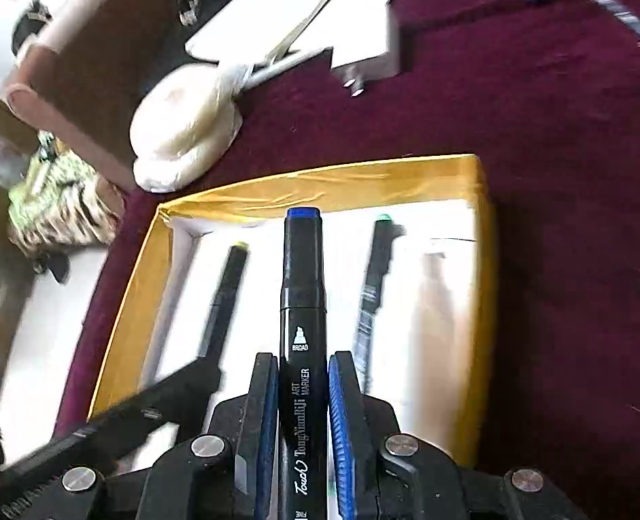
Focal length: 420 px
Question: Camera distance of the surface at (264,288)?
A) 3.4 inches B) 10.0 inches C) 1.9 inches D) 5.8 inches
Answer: B

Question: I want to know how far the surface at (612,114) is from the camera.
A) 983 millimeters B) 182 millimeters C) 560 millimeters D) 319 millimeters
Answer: B

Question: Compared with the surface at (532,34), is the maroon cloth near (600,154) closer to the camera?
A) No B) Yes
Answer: B

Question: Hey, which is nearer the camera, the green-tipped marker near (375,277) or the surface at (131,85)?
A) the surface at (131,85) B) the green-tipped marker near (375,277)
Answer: B

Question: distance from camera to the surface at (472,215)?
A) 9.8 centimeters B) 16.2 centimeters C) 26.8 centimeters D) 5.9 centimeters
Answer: B

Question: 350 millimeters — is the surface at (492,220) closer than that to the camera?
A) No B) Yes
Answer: B

